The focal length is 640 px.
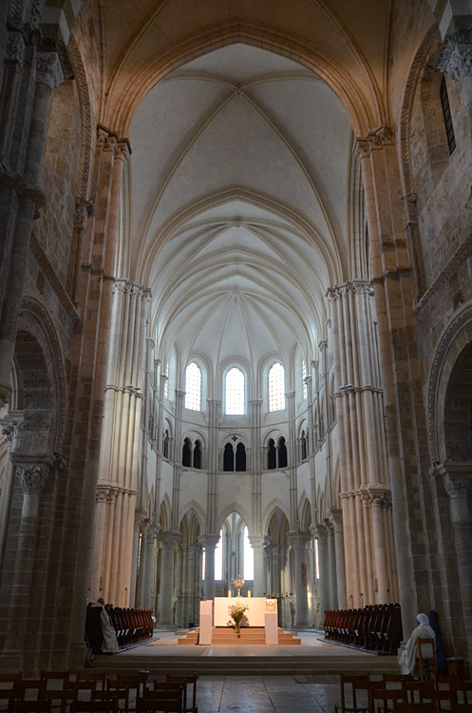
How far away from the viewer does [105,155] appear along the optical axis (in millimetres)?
16953

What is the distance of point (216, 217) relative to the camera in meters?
29.7

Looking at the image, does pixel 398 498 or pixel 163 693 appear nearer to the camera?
pixel 163 693

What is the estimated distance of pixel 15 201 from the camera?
30.7ft

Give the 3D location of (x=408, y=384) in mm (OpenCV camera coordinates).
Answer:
(3831, 621, 14219)

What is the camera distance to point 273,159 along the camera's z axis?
25922 millimetres

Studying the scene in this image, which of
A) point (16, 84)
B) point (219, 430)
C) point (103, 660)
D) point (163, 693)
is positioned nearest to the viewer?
point (163, 693)

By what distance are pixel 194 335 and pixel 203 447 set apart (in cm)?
684

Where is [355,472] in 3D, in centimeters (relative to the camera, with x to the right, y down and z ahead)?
(429, 414, 2302)

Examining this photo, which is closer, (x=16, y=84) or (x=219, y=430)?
(x=16, y=84)

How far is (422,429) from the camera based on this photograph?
13805 millimetres

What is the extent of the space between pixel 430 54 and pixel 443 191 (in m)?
3.73

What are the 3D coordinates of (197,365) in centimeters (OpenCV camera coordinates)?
(-244, 57, 4025)

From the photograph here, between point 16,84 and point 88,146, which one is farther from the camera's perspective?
point 88,146

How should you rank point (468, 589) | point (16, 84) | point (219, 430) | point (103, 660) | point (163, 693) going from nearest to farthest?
point (163, 693) < point (16, 84) < point (468, 589) < point (103, 660) < point (219, 430)

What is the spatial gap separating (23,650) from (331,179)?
1948 centimetres

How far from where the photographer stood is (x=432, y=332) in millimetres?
13562

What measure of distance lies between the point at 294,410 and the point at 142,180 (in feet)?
58.9

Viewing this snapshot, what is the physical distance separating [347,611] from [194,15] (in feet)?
60.5

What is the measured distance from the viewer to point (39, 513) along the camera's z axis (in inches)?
503

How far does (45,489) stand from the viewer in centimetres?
1298

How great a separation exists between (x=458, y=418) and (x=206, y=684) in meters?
6.98

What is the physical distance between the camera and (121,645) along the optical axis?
17.1 metres
